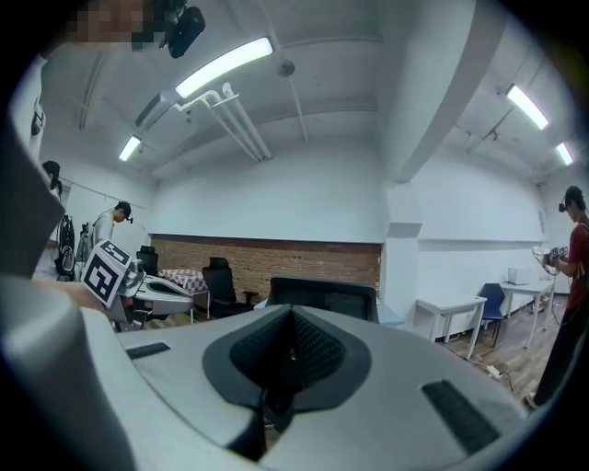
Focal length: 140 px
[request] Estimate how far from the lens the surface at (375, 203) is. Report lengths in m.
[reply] I'd say 1.549 metres.
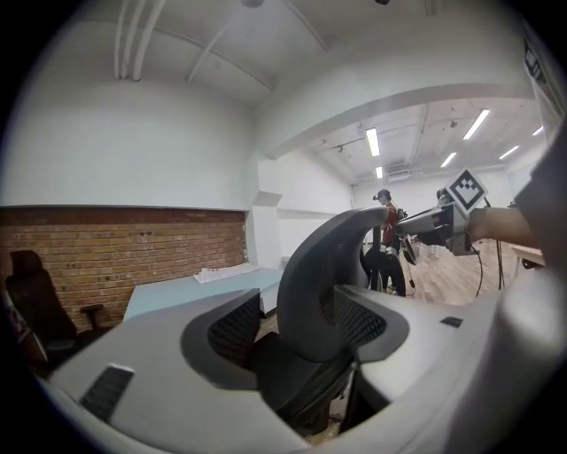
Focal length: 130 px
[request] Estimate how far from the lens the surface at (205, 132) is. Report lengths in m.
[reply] I'd say 1.136 metres.
